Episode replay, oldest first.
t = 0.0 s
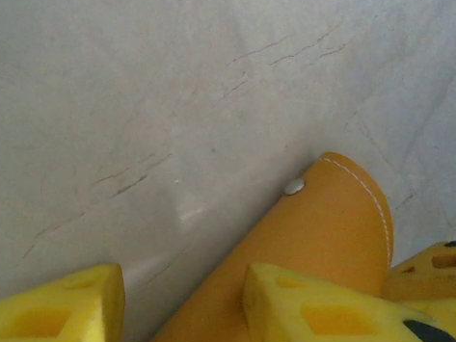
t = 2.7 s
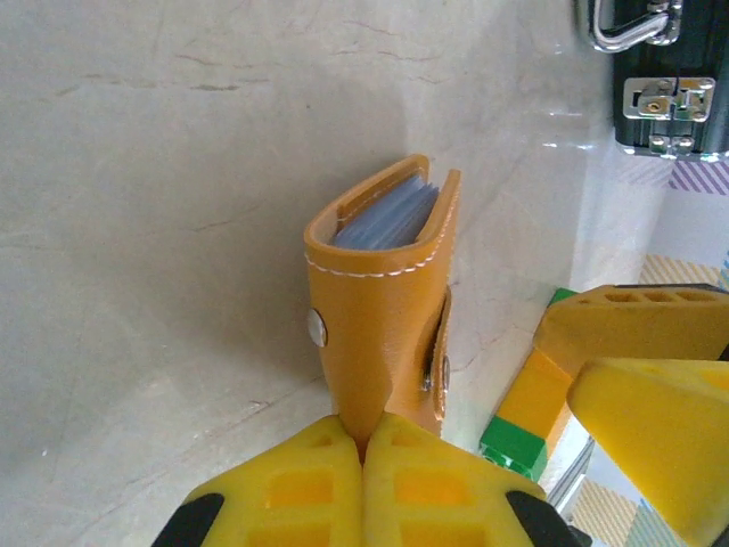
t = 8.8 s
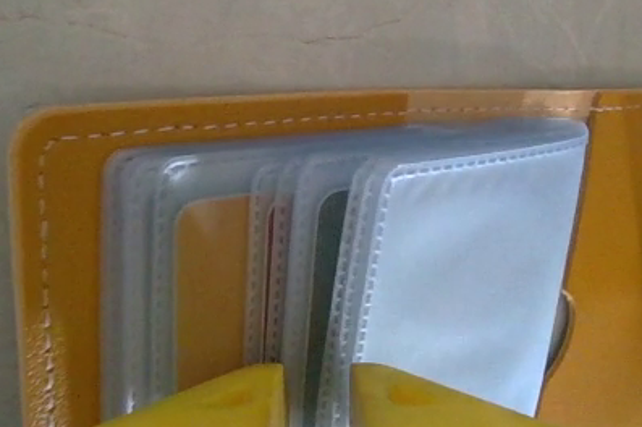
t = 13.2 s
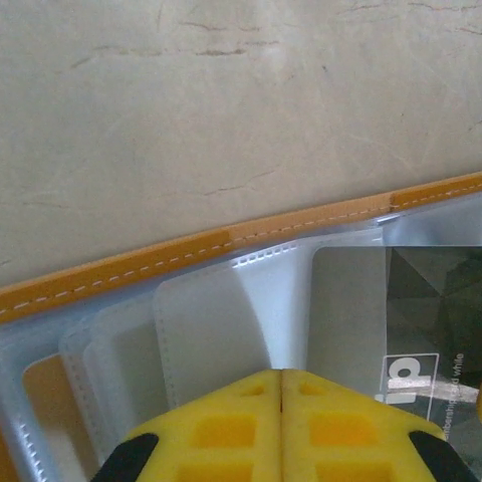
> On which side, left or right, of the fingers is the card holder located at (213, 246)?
left
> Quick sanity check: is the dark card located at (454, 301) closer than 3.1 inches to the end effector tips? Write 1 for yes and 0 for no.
1
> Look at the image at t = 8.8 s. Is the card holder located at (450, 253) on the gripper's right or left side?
right
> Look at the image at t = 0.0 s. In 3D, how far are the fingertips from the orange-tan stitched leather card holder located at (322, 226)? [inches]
1.6
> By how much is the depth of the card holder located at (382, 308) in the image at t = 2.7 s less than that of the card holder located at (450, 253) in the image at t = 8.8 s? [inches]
0.9
